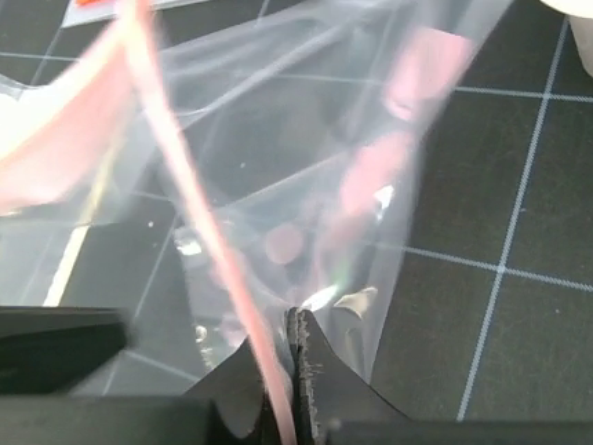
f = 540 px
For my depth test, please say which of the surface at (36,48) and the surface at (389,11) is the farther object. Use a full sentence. In terms of distance to the camera, between the surface at (36,48) and the surface at (389,11) the larger belongs to the surface at (36,48).
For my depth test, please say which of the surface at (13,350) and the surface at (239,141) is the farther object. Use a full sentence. In terms of distance to the camera, between the surface at (13,350) and the surface at (239,141) the larger belongs to the surface at (239,141).
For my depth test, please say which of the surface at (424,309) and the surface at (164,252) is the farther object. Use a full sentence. In terms of distance to the camera, between the surface at (424,309) and the surface at (164,252) the larger belongs to the surface at (164,252).
